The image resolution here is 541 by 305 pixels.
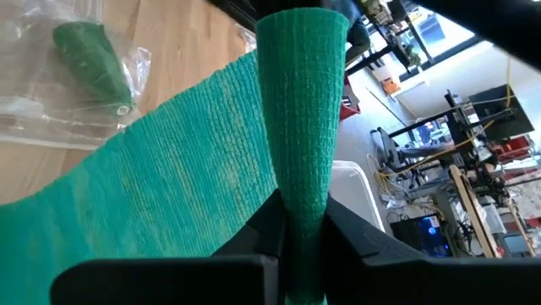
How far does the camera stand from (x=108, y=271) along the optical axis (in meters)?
0.036

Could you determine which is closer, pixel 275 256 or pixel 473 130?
pixel 275 256

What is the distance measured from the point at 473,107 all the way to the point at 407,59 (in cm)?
124.8

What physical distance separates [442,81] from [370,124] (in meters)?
1.726

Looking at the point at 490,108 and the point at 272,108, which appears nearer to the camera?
the point at 272,108

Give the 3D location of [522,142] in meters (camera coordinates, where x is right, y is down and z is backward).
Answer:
(2.933, -0.125, -3.230)

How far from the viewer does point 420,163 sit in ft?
11.808

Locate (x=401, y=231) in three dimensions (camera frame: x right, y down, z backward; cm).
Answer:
(143.3, 88.9, -310.7)

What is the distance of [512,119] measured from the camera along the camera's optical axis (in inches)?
118.63

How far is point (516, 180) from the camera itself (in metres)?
3.355

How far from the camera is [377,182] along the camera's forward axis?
3.313 m

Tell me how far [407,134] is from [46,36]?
464.7 centimetres

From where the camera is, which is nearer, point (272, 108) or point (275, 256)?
point (275, 256)

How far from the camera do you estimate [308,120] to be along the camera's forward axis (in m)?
0.084

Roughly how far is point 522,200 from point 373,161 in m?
1.871

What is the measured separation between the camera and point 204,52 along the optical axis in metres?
0.504

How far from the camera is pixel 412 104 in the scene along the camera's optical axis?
4837 mm
